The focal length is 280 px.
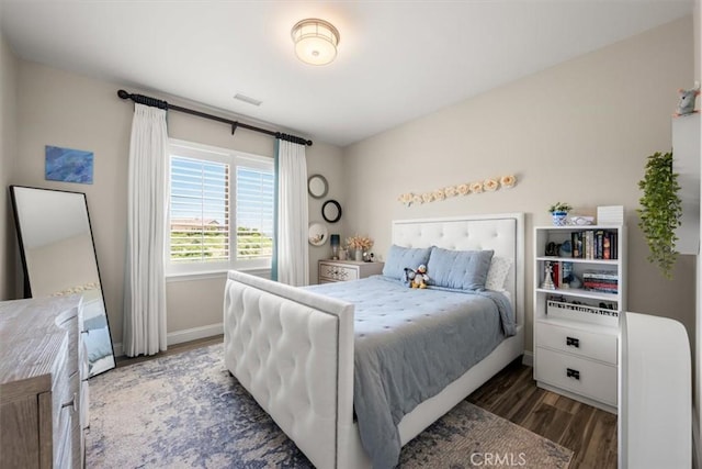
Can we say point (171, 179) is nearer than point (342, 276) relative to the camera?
Yes

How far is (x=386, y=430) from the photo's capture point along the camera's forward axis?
1.26 m

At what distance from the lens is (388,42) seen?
2.12m

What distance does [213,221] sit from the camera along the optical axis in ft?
11.0

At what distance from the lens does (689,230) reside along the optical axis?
4.45ft

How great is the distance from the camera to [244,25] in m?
1.97

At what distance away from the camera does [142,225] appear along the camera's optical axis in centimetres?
278

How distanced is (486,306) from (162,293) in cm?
302

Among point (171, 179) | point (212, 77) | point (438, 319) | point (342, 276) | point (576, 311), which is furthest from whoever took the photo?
point (342, 276)

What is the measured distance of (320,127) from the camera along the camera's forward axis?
3.84m

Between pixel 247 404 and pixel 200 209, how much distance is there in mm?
2196

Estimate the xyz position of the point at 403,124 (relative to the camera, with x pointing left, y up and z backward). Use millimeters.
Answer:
(-684, 1440, -3738)

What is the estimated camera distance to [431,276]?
272 centimetres

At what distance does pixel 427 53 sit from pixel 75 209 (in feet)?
10.7

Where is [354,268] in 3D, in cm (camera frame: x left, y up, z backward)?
(-5, -43, -364)

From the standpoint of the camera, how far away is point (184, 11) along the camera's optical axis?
6.07 feet

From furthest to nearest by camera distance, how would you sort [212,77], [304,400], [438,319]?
[212,77]
[438,319]
[304,400]

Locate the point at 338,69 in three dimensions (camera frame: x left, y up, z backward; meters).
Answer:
(0.11, 1.43, -2.48)

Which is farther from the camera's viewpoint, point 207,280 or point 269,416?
point 207,280

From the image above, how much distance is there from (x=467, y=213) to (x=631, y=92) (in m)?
1.49

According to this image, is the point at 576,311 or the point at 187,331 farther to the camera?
the point at 187,331

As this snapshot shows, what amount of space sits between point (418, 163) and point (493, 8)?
182cm

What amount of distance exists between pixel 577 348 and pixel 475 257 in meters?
0.95
